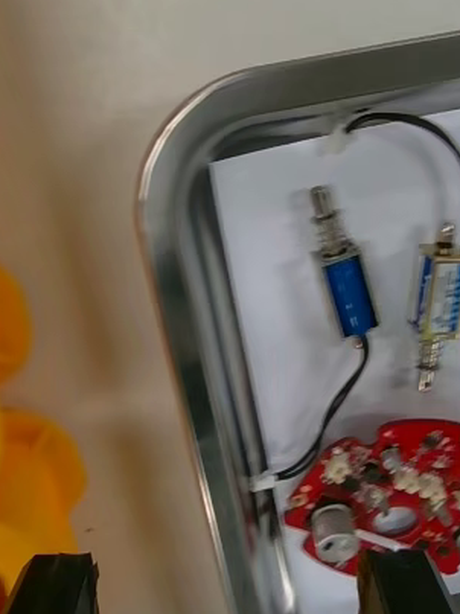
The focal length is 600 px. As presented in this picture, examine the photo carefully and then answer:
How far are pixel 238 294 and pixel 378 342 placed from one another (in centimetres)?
5.5

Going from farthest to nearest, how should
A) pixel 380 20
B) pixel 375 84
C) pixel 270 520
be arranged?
pixel 270 520
pixel 380 20
pixel 375 84

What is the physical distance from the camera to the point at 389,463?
22.0 centimetres

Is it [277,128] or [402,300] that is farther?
[402,300]

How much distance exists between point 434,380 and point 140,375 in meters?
0.110

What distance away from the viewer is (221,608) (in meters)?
0.260

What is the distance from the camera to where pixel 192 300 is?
17.9 cm

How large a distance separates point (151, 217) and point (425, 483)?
0.476 ft

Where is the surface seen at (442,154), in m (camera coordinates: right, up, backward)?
(0.070, 0.050, -0.195)

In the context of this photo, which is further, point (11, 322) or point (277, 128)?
point (11, 322)

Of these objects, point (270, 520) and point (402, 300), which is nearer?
point (402, 300)

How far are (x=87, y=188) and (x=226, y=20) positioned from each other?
0.220 feet

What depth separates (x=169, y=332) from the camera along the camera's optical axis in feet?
0.592

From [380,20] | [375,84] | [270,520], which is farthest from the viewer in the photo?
[270,520]

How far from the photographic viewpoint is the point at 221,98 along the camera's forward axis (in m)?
0.157

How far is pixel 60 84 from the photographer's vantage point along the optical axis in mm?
180

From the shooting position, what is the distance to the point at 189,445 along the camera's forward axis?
196 millimetres

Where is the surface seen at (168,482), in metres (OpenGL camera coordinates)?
(-0.024, -0.068, -0.234)

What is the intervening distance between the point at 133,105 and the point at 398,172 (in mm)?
88

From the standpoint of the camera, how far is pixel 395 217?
0.202 metres

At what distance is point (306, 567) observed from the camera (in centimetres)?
25.5

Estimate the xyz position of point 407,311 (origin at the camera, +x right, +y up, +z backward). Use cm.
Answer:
(6.4, -0.2, -21.5)
